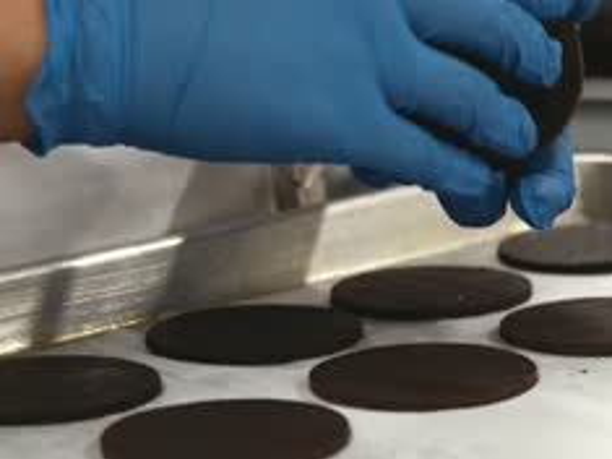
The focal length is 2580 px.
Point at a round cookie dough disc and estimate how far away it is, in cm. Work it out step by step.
Location: (225, 439)
Endpoints: (102, 444), (350, 431)
Span in pixels = √((350 − 102)² + (444 − 431)²) = 248 px
Physical span ≈ 7.2 cm
Depth = focal length × physical span ÷ span in pixels = 2580 × 7.2 ÷ 248 = 74.9 cm
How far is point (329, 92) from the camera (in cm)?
80.3
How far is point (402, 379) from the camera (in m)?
0.799
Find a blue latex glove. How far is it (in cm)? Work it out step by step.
Location: (522, 191)
Endpoints: (365, 183), (574, 183)
Span in pixels = 574 − 365 = 209 px
Physical span ≈ 7.1 cm
Depth = focal length × physical span ÷ span in pixels = 2580 × 7.1 ÷ 209 = 87.6 cm
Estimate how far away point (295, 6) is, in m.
0.794
